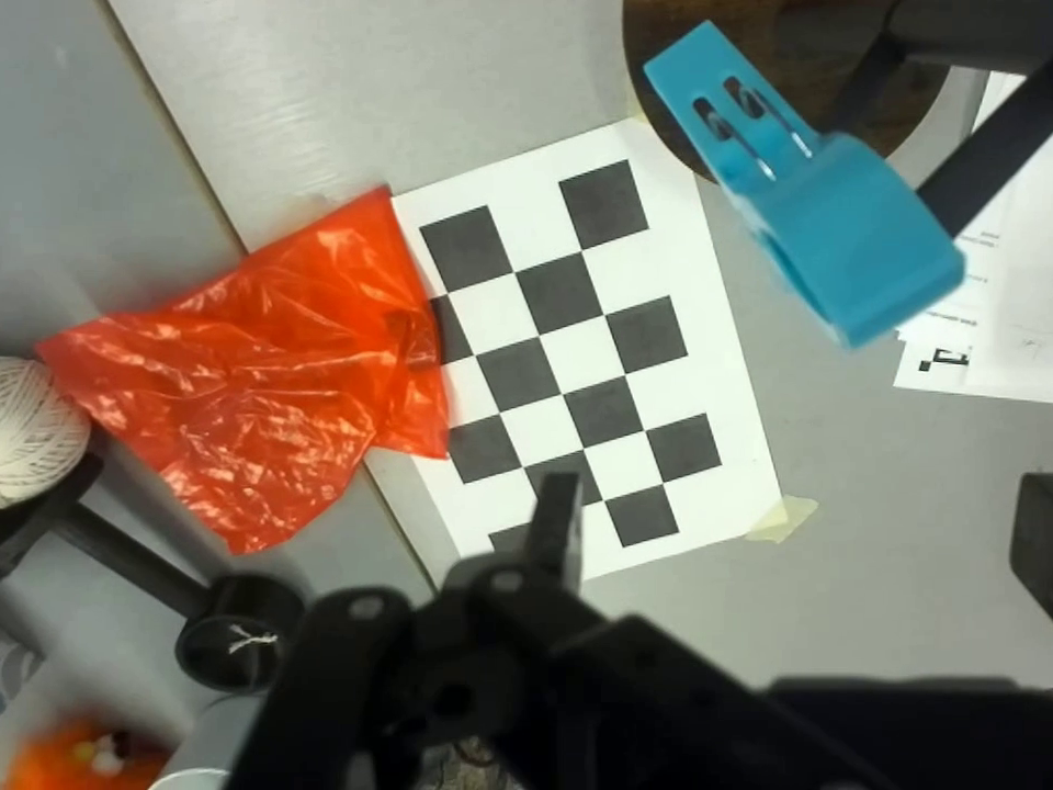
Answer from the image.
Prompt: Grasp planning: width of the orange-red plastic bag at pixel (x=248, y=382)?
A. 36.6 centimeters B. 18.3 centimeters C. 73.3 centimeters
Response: B. 18.3 centimeters

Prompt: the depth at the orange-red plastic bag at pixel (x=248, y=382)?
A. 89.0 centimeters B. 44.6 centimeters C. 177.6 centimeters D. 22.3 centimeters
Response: B. 44.6 centimeters

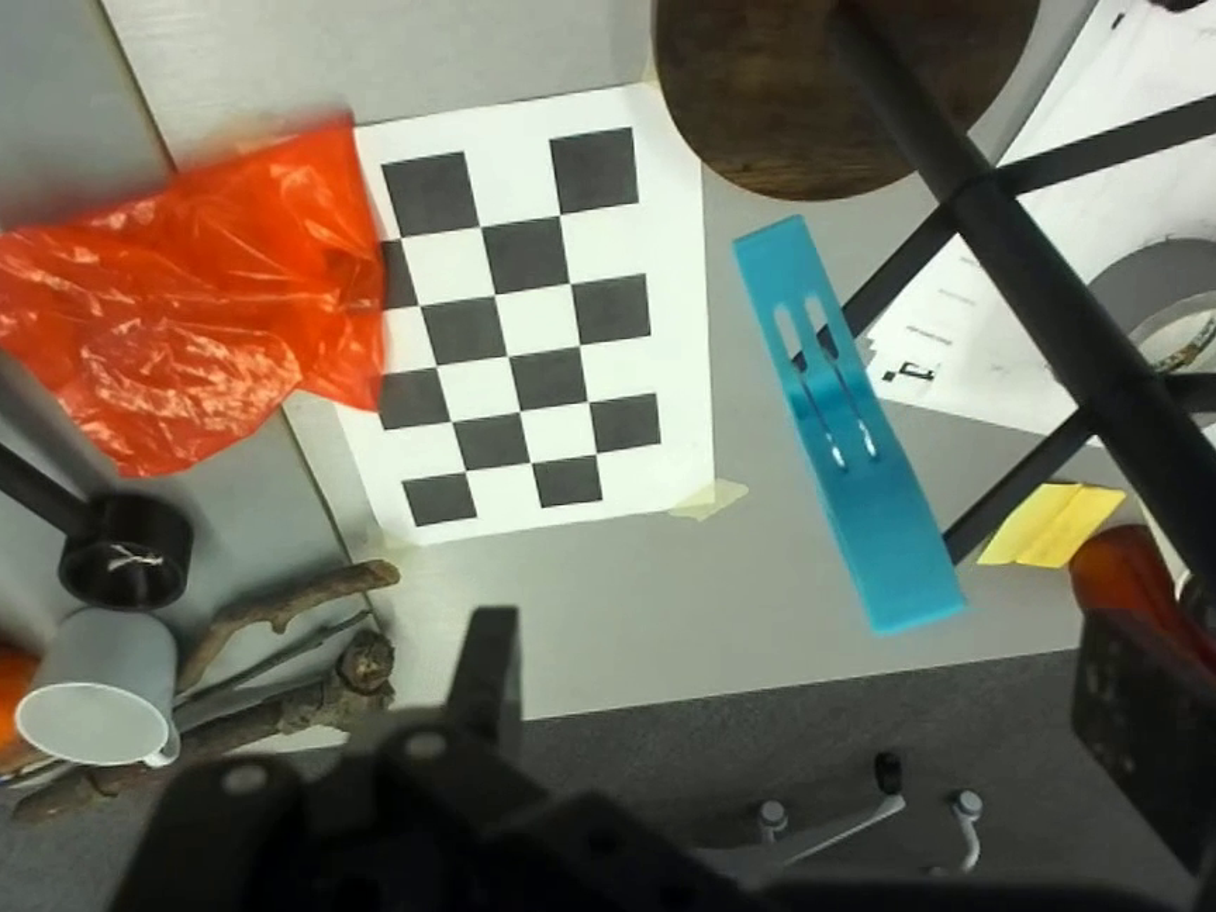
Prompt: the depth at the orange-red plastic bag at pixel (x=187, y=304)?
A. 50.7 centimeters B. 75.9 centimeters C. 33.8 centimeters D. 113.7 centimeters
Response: A. 50.7 centimeters

